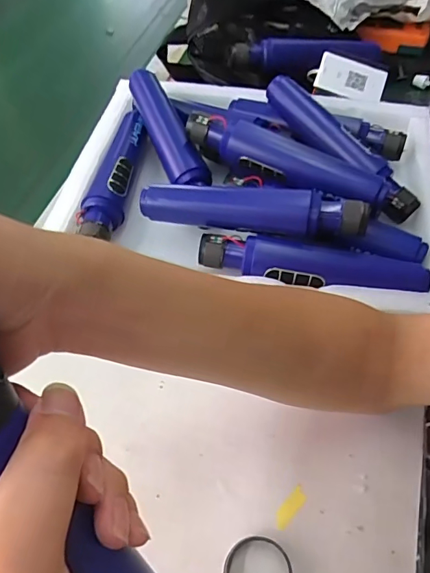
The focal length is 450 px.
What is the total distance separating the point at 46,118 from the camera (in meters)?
1.075

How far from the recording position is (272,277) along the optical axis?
373 millimetres

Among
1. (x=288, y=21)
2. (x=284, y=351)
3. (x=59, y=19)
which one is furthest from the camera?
(x=59, y=19)

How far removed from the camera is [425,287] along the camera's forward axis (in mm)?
362

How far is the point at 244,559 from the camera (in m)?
0.280

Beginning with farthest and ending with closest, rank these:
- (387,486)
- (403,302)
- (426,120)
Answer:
(426,120) > (403,302) > (387,486)

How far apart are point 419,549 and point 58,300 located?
0.926 feet

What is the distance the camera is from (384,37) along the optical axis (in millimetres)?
654

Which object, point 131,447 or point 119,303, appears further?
point 131,447

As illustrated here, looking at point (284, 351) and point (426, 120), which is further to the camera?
point (426, 120)

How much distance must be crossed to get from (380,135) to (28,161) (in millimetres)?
905

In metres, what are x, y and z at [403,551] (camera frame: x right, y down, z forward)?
(0.124, 0.175, 0.285)

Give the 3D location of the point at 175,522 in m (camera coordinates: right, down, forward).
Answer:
(-0.026, 0.157, 0.293)

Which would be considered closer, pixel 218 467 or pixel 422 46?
pixel 218 467

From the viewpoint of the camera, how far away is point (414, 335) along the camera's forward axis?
0.918ft

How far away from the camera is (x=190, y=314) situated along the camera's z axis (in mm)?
216

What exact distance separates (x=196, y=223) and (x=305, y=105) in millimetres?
173

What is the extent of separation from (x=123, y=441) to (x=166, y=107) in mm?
328

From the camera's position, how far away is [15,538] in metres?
0.121

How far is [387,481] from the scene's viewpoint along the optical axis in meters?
0.314

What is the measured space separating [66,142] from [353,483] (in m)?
1.052

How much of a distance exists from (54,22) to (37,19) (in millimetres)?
35

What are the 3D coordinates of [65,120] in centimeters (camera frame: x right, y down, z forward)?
(-35.0, -38.7, 109.8)
